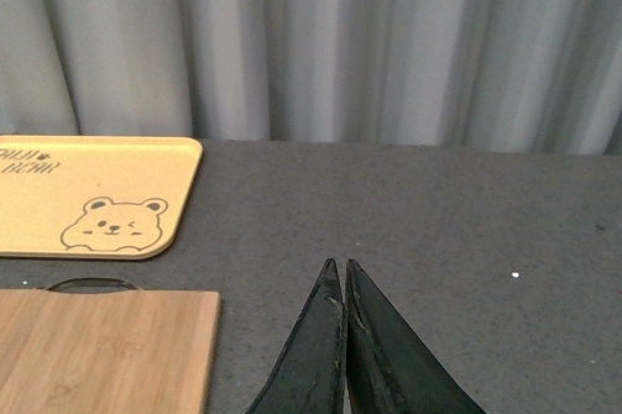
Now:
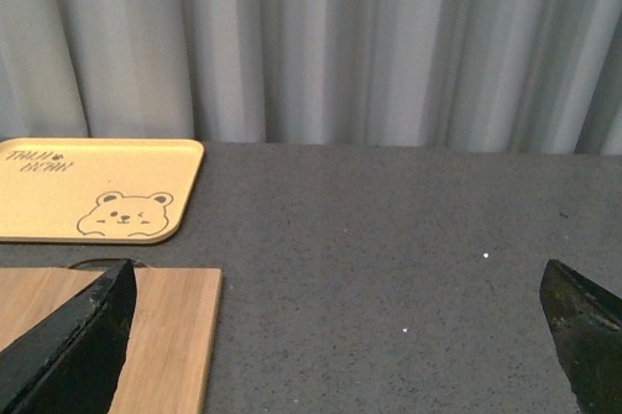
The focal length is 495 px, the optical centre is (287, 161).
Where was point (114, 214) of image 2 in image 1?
[102, 224]
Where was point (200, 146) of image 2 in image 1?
[199, 145]
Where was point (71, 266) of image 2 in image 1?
[51, 287]
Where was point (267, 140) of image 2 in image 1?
[272, 137]
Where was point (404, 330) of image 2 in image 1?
hidden
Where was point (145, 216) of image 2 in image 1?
[136, 227]
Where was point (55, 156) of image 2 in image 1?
[40, 155]
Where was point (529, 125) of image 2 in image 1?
[557, 122]
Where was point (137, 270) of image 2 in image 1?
[125, 292]
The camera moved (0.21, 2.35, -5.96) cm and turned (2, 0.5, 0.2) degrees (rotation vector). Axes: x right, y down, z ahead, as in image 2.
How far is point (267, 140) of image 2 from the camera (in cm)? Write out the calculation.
In image 1: (272, 137)
Lens distortion: small
With the camera's turn undone = (272, 137) rotated by (-2, -0.5, -0.2) degrees = (268, 154)
Shift in y = 154 - 140 = 14 px
Pixels from centre = 154 - 161 = -7 px
Depth = (focal length * move down - pixels from centre * move ahead) / shift = (495 * 2.35 - (-7) * (-5.96)) / 14 = (1163.25 - 41.72) / 14 = 1121.53 / 14 = 80.1 cm
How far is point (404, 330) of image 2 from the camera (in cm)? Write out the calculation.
In image 1: hidden, so can't triangulate
Depth by eye ~ 44.1 cm
